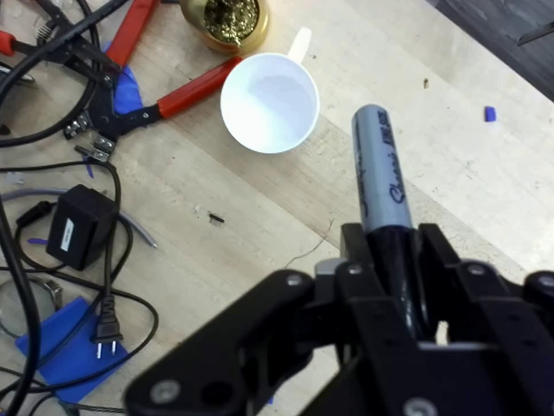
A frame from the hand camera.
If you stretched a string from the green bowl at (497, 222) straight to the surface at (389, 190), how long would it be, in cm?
Not in frame.
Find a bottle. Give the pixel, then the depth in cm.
Can't see any bottle.
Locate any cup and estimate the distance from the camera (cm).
(269, 104), 32.7 centimetres
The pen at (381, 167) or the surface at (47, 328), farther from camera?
surface at (47, 328)
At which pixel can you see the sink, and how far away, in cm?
Not visible.
